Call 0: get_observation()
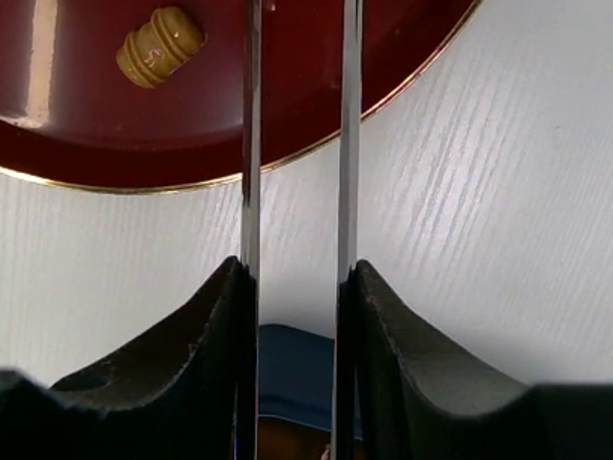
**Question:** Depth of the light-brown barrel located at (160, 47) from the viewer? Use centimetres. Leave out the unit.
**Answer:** 21.2

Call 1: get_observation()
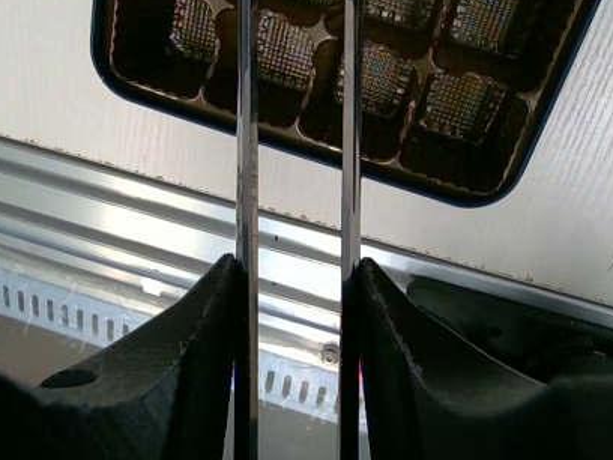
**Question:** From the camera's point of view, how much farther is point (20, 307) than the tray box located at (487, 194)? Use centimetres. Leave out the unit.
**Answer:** 16.7

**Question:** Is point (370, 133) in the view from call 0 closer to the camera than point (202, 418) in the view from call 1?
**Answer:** no

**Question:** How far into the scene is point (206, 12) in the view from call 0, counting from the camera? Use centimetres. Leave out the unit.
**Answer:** 22.1

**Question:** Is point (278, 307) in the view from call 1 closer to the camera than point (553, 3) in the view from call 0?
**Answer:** no

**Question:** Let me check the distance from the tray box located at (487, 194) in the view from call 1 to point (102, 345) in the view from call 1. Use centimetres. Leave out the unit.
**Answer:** 27.8

